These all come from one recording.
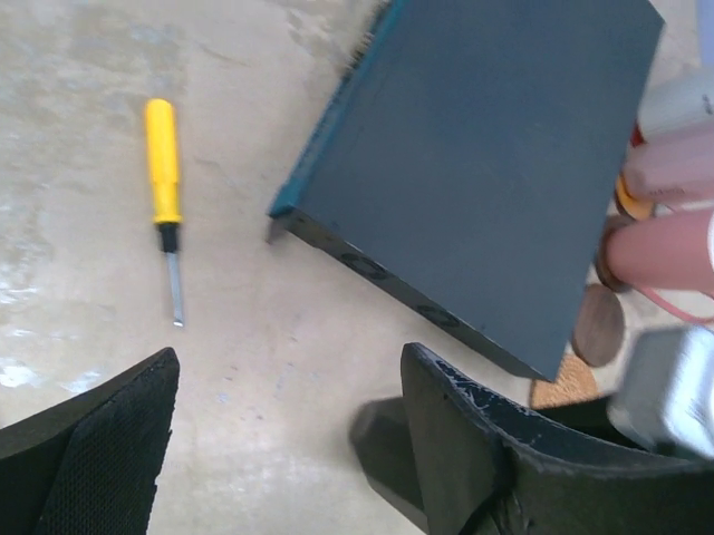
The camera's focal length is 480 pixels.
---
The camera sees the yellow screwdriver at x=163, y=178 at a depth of 11.6 inches.
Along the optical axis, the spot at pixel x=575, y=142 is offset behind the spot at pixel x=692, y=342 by 12.1 inches.
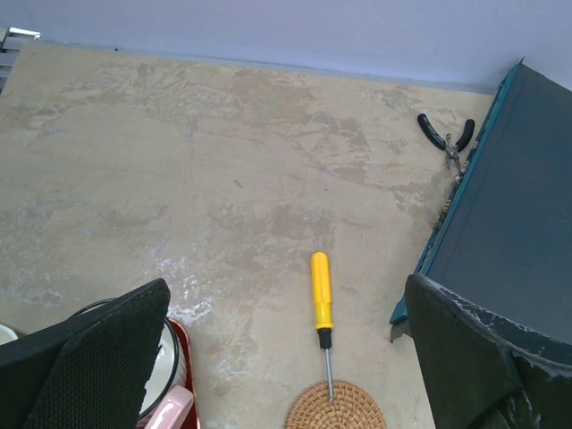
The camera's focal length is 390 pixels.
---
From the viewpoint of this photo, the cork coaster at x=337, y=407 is 14.1 inches away.
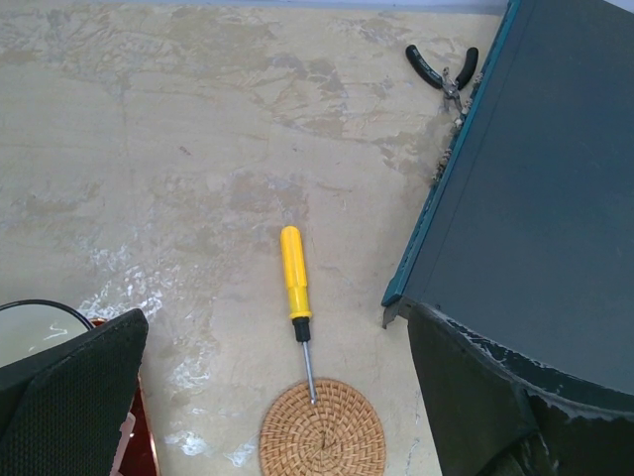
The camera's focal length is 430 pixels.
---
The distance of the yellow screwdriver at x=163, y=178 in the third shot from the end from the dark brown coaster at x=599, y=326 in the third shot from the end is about 18.4 inches.
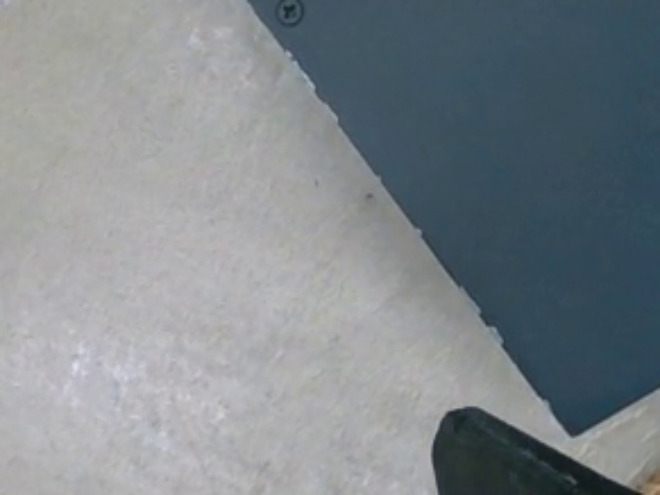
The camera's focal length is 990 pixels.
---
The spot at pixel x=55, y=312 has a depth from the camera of 10.7 inches.
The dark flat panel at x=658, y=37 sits 7.4 inches from the camera.
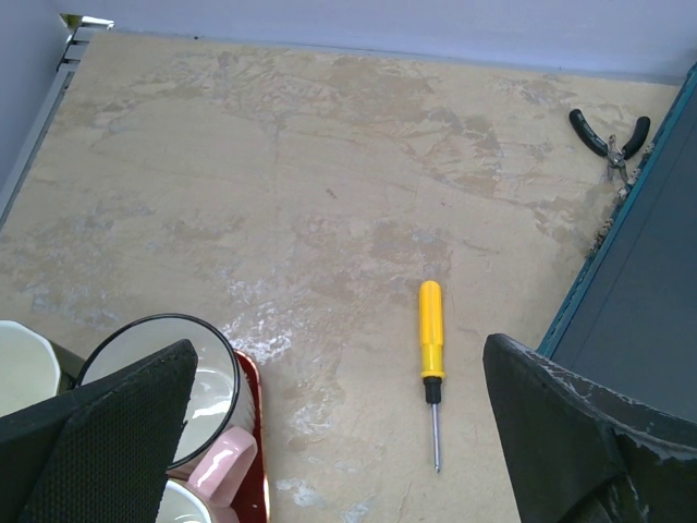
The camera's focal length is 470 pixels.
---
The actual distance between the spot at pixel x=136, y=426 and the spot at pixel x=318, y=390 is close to 10.2 inches.
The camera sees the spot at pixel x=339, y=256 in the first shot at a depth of 14.4 inches.
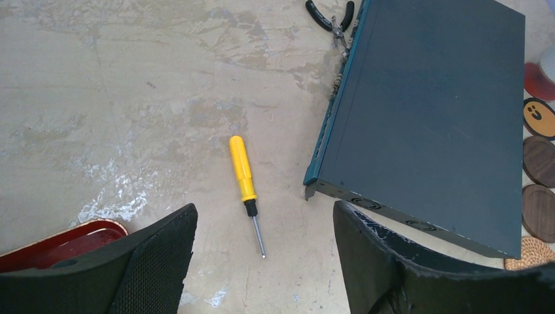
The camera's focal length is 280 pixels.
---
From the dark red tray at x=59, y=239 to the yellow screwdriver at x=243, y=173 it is 7.6 inches.
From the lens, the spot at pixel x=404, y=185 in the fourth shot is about 7.9 inches away.
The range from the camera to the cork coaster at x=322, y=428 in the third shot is 12.8 inches.
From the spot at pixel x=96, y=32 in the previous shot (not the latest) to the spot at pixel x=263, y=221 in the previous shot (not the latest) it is 12.6 inches.
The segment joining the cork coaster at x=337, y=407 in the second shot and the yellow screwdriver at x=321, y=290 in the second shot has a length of 4.4 inches.
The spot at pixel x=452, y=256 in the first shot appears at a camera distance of 15.0 inches.
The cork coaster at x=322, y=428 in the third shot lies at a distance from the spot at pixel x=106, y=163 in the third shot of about 11.7 inches.
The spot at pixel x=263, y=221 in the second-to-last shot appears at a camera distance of 16.8 inches.
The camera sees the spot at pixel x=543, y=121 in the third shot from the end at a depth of 7.6 inches.
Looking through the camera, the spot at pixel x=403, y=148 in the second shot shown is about 20.0 inches away.
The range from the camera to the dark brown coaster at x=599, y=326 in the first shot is 21.1 inches.
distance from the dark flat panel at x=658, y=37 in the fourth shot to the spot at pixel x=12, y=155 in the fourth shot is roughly 6.6 inches
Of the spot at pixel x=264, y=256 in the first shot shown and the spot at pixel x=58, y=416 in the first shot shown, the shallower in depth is the spot at pixel x=58, y=416 in the first shot shown.
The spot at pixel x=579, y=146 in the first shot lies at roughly 18.7 inches from the camera.
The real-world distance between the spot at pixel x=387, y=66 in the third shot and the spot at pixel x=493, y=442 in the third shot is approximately 17.8 inches.
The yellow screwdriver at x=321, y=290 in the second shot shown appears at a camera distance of 15.5 inches.
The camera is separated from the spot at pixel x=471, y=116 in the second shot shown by 21.6 inches.
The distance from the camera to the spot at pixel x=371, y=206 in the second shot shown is 18.2 inches.
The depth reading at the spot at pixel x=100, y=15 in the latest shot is 14.4 inches.
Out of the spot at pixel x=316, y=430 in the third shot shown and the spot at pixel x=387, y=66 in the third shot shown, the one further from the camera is the spot at pixel x=387, y=66 in the third shot shown.
